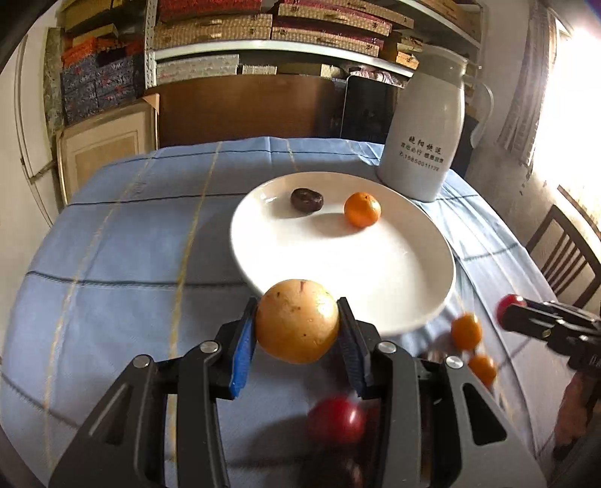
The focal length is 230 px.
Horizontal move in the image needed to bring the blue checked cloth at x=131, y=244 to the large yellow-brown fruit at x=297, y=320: right.
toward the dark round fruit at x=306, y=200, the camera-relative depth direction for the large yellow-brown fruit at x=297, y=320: farther
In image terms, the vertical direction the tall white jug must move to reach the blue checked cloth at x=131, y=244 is down.
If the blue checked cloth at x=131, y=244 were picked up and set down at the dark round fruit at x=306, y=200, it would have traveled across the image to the right.
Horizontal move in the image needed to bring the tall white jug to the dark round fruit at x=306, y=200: left.
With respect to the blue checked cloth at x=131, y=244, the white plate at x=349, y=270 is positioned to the right in the frame.
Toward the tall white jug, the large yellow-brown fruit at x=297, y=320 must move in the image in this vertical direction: up.
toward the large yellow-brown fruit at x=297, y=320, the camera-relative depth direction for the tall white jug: closer
